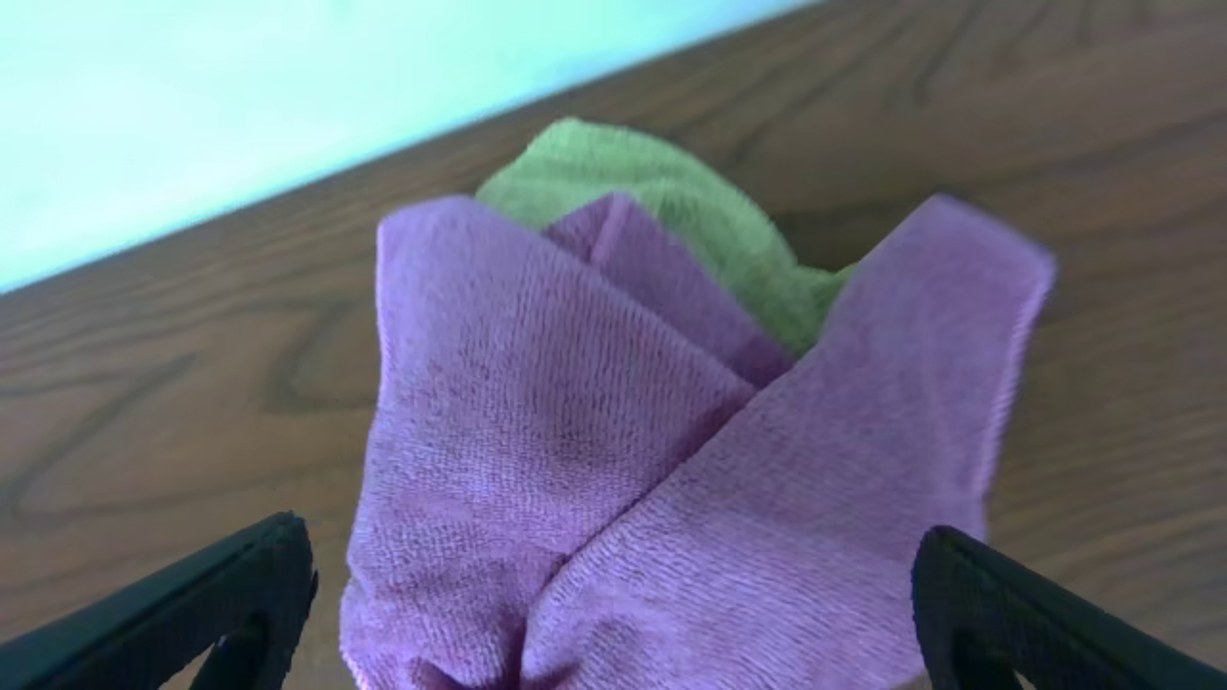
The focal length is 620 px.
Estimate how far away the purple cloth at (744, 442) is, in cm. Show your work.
Real size: about 16.8 cm
Edges: (370, 442), (995, 442)
Size in pixels = 995 - 370 = 625 px
Distance from the camera = focal length * real size / size in pixels = 620 * 16.8 / 625 = 16.7 cm
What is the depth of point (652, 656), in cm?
16.3
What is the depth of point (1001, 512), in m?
0.195
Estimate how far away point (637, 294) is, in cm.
16.3
